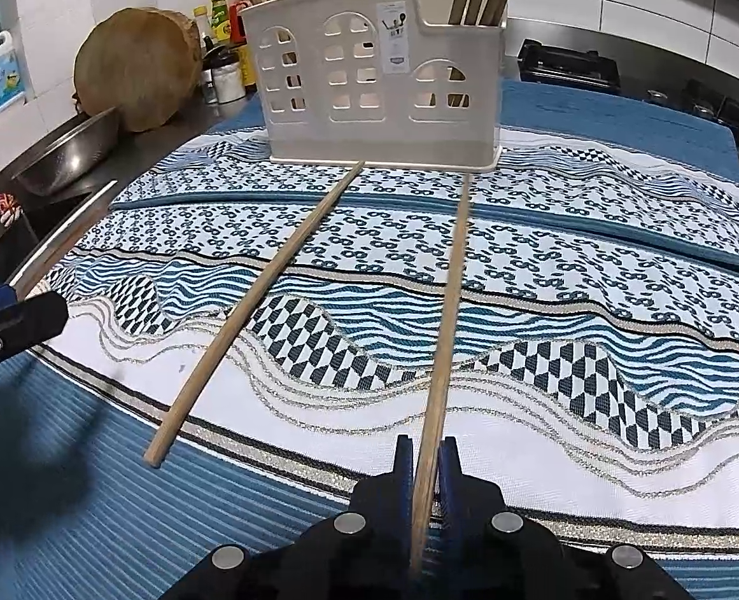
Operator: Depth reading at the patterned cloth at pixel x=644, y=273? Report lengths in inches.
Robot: 6.8 inches
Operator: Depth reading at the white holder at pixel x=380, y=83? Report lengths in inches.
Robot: 9.4 inches
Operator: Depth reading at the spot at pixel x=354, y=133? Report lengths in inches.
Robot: 10.9 inches
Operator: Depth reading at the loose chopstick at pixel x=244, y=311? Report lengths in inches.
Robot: 7.4 inches
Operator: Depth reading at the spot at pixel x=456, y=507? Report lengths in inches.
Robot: 3.2 inches
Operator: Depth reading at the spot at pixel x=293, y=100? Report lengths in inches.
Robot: 10.8 inches
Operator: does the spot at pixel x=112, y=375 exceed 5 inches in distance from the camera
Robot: yes
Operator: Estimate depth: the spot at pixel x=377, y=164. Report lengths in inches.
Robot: 11.1 inches
